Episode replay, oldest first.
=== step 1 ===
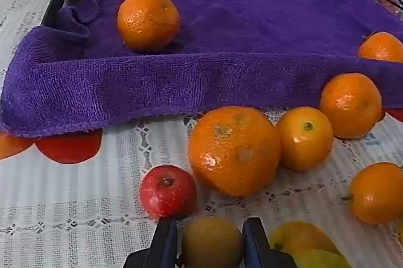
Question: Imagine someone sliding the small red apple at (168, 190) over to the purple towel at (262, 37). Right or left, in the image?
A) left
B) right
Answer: B

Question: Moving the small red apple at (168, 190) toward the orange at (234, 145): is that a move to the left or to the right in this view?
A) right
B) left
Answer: A

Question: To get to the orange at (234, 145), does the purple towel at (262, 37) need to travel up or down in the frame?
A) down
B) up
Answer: A

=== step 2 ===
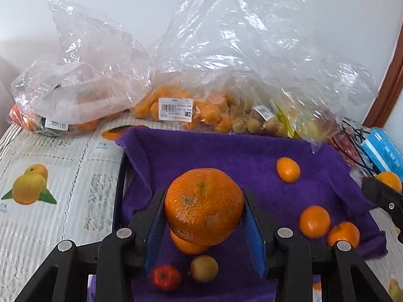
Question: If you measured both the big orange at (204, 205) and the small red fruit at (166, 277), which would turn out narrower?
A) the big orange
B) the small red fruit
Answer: B

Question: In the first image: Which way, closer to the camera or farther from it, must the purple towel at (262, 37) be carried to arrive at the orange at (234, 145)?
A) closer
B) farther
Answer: A

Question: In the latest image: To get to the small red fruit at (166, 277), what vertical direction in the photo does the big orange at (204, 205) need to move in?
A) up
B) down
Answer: B

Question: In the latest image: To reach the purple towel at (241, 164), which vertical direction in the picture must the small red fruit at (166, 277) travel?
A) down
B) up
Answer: B

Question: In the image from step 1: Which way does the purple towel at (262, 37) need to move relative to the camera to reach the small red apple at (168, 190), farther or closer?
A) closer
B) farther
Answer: A

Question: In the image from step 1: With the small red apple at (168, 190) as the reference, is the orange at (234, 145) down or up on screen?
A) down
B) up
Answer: B

